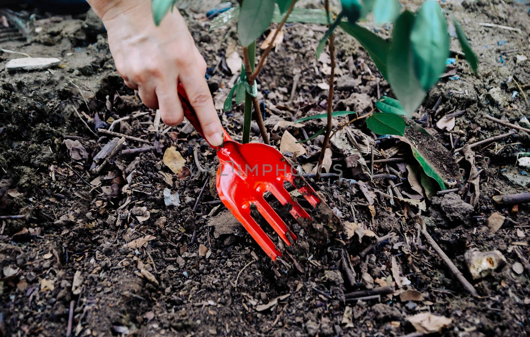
Guess how far the thin branch located at (254,98) is from the lens. Give it in metres. Round it. Leave out the unit.
0.38

how far away is the red garden fork located at (254,183) from the camera in this shot
Give it in metres. Round it. Leave out the unit.
0.41

Is point (1,27) nearer the camera than the young plant stem located at (248,97), or is it the reverse?
young plant stem located at (248,97)

What's the distance from my viewpoint to point (4,98) in metres? Round it. Leave out the unit.
0.45

What distance separates the pebble located at (31,63) from the camera in metres? Round it. Leave out the unit.
0.50

From the camera's viewpoint, is point (300,132) closer in than point (229,77)? (yes/no)
yes

What is the true 3D distance from the young plant stem located at (248,97) to the red garden fork located at (254,183) in metres? Round it. Leave out the unit.
0.09

